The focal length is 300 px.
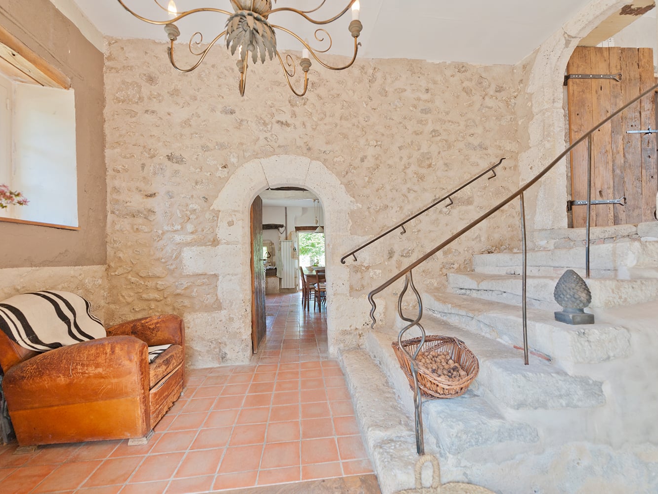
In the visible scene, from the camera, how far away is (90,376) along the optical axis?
169cm

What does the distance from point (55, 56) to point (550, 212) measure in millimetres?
4568

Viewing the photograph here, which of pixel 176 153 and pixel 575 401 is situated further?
pixel 176 153

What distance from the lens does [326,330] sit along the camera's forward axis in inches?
163

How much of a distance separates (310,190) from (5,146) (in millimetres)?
2375

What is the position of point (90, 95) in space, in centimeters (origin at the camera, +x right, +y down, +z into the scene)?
(-216, -137, 273)

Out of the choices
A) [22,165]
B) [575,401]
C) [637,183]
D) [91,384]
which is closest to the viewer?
[575,401]

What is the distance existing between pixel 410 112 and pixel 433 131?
0.33 meters

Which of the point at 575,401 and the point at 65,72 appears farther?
the point at 65,72

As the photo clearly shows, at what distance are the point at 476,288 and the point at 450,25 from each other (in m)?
2.46

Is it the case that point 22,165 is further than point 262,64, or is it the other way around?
point 262,64

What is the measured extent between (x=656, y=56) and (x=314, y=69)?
5.37 m

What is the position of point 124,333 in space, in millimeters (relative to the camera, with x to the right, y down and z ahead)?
(-1585, 670, 2350)

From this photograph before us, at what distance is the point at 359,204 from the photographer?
3127 mm

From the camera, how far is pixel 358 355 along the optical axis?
2756 mm

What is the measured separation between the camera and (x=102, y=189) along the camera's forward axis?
285 cm

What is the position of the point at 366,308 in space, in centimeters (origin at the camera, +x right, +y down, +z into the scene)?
(38, 63, 310)

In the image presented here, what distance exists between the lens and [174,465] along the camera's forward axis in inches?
63.1

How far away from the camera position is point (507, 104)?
3374 mm

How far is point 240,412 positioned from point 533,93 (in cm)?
407

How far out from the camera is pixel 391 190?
3191mm

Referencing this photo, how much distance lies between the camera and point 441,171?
3.27 metres

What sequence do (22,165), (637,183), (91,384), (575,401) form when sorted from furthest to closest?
1. (637,183)
2. (22,165)
3. (91,384)
4. (575,401)
